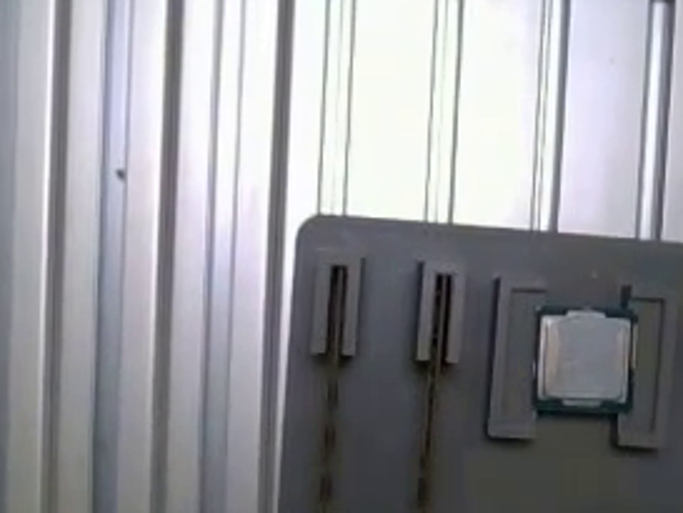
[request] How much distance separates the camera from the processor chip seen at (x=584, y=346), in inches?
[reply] 14 inches or so.
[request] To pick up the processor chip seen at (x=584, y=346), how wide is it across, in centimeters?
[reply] Around 3 centimeters across.
